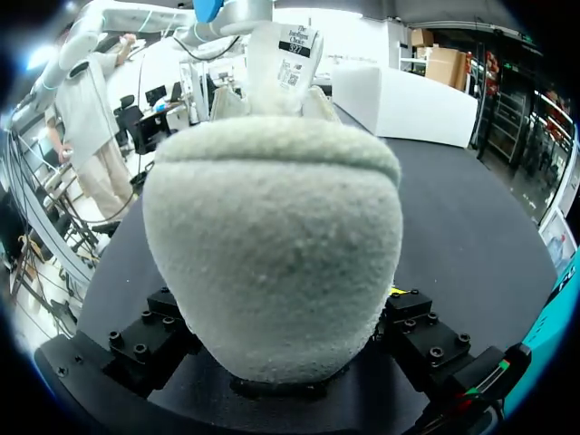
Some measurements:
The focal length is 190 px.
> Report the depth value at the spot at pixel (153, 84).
Estimated at 2.655m.
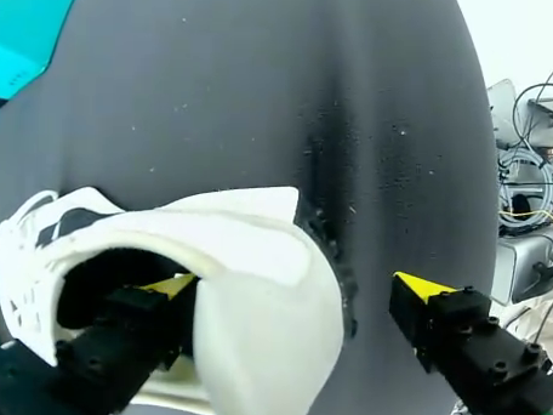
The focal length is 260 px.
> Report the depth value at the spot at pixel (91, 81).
Estimated at 0.157m.
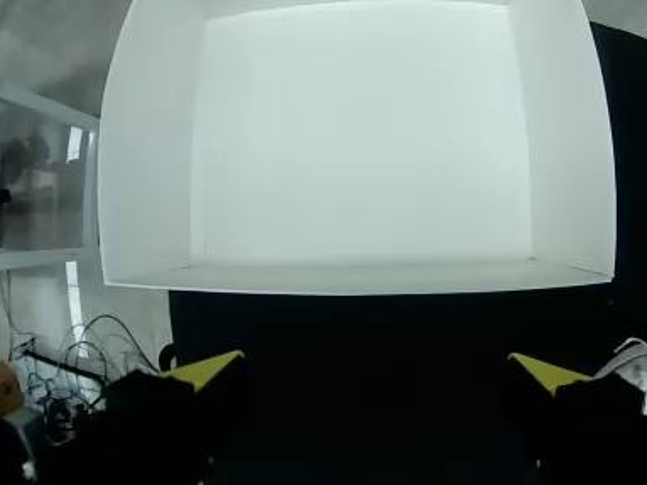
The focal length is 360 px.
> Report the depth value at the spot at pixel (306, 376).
Estimated at 0.365m.
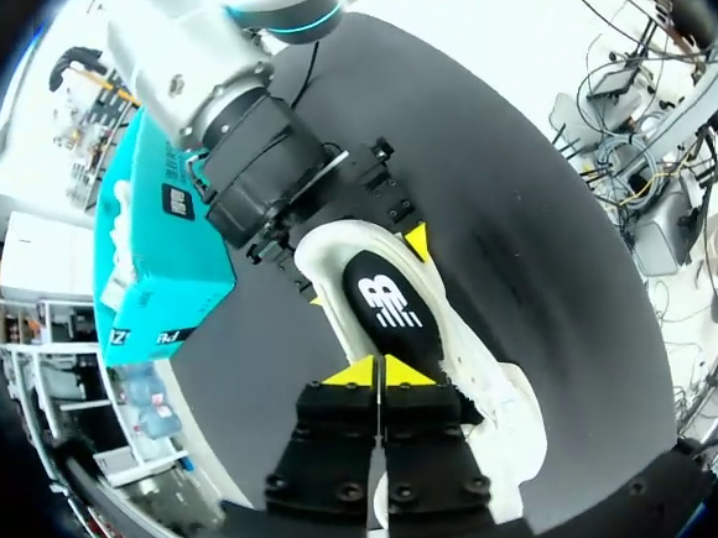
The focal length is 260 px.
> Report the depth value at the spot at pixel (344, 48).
Estimated at 0.314m.
